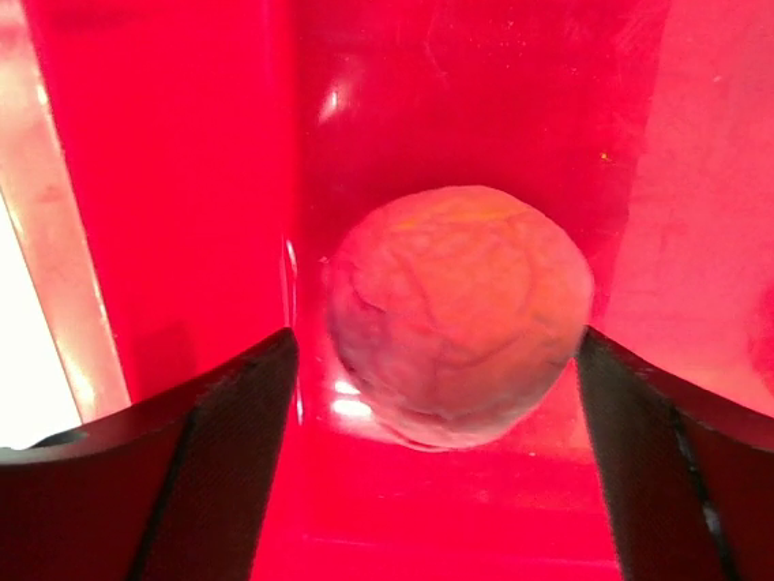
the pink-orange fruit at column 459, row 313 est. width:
6.7 centimetres
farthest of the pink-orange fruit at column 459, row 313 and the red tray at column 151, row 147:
The pink-orange fruit
